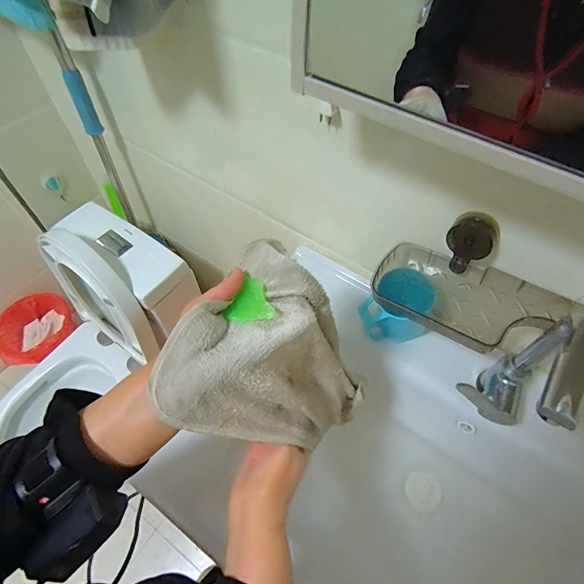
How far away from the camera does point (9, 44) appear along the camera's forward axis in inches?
32.59

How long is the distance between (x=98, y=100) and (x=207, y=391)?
780mm

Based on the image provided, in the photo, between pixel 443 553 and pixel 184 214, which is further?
pixel 184 214

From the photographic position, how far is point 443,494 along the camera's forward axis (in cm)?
60.9

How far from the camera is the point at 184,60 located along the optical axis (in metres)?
0.579

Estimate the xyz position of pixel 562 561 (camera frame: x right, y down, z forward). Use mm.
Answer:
(373, 372, 514)

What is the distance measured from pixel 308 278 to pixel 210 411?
0.149m

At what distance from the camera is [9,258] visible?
1284mm

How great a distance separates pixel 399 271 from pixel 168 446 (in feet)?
1.329

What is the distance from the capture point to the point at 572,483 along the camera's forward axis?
53.2 centimetres

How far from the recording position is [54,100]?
0.970 meters

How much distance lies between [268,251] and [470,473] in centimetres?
51.1

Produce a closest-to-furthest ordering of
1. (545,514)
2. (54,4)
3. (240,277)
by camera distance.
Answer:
1. (240,277)
2. (54,4)
3. (545,514)

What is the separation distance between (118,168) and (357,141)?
28.12 inches

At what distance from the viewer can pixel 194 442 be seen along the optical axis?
50.4cm

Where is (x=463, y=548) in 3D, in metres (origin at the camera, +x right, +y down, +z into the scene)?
(0.261, 0.391, 0.569)

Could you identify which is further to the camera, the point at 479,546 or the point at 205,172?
the point at 205,172

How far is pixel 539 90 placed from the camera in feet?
2.032

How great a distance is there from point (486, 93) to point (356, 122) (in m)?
0.326

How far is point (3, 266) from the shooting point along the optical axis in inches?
50.66

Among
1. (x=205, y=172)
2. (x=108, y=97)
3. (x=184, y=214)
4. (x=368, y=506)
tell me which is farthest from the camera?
(x=184, y=214)

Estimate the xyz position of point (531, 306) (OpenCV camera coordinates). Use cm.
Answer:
(32.1, 2.0, 50.0)

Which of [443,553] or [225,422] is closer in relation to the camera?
[225,422]
